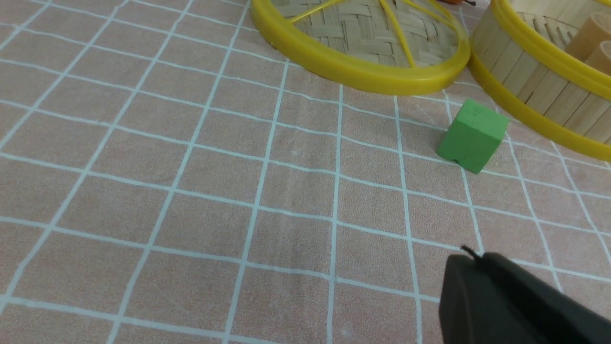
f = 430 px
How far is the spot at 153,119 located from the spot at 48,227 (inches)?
Estimated: 3.8 in.
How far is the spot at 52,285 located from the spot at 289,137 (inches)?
Estimated: 6.6 in.
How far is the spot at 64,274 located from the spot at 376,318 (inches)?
Estimated: 6.1 in.
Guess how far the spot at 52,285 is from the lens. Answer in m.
Its depth is about 0.199 m.
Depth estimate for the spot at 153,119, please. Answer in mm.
I'd estimate 286 mm.
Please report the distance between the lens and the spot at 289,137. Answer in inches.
12.0 in or so.
